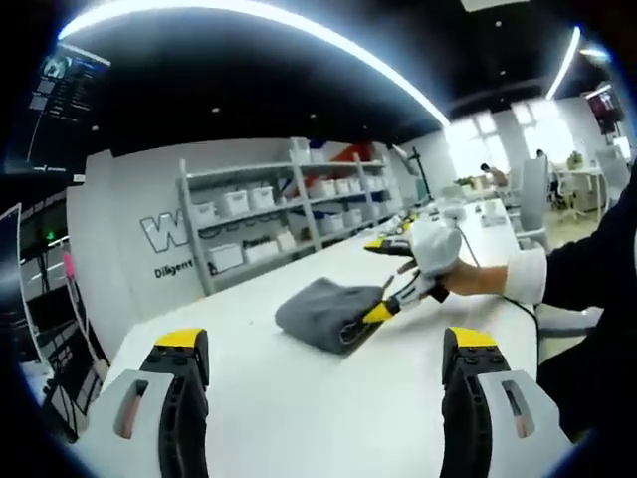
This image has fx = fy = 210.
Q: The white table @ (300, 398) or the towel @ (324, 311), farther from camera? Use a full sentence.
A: Comparing the white table @ (300, 398) with the towel @ (324, 311), the object at greater depth is the towel.
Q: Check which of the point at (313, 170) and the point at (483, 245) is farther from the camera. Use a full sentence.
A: Depth comparison of the point at (313, 170) and the point at (483, 245): the farther is the point at (313, 170).
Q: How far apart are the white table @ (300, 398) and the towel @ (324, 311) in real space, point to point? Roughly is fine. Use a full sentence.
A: The 3D distance between the white table @ (300, 398) and the towel @ (324, 311) comes to 16 cm.
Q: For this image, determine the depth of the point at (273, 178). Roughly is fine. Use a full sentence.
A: The depth of the point at (273, 178) is 321 cm.
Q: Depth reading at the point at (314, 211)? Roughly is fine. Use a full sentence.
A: Measured from the camera, the point at (314, 211) is 374 cm away.
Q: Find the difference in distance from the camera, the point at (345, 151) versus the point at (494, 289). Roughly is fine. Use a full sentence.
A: The range offset of the point at (345, 151) beyond the point at (494, 289) is 437 cm.
